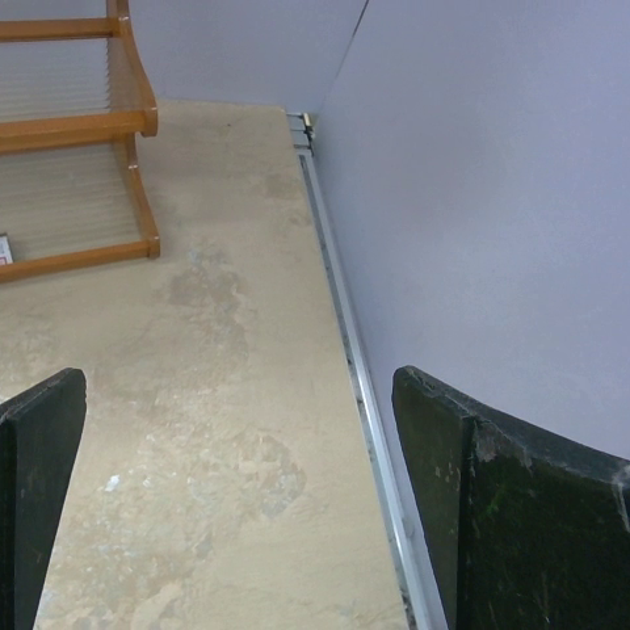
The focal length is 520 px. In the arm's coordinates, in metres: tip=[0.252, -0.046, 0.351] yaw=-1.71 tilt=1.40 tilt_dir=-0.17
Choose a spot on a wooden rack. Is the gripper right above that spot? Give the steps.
Wooden rack: pixel (130, 114)
Spot straight below the gripper: (168, 527)
Gap right in the picture ~ -0.063 m
Gap up in the picture ~ 0.312 m
Picture right, in the arm's axes = (cos(yaw), sin(yaw)) = (cos(-1.71), sin(-1.71)) = (-0.139, -0.990)
Picture up, in the arm's axes = (-sin(yaw), cos(yaw)) = (0.990, -0.139)
Move = gap right * picture right + gap up * picture up = -0.063 * (-0.139, -0.990) + 0.312 * (0.990, -0.139) = (0.318, 0.019) m
New position = tip + move = (0.252, -0.046) + (0.318, 0.019) = (0.570, -0.027) m
Distance to move = sqrt(0.318**2 + 0.019**2) = 0.319 m
Lined up (within 0.02 m)? 0.319 >= 0.02, so no
